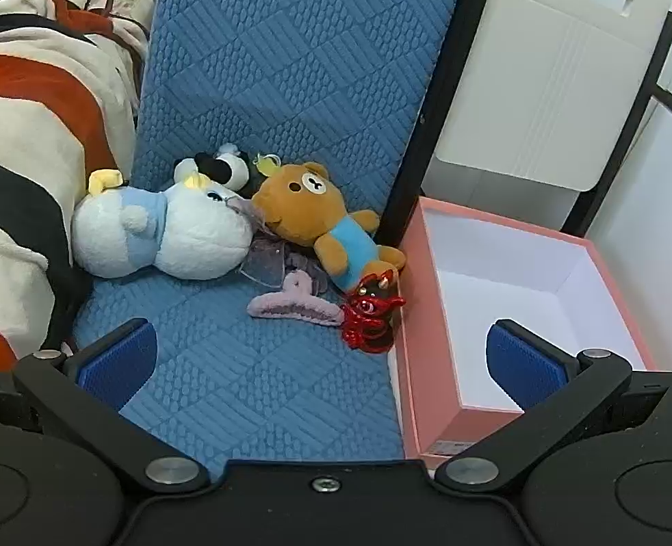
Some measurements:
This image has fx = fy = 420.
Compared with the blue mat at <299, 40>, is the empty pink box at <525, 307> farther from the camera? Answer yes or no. yes
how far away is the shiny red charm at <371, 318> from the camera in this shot 58.8 cm
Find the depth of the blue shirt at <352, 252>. 62.4 cm
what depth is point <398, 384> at 58.0 cm
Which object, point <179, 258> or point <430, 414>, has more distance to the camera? point <179, 258>
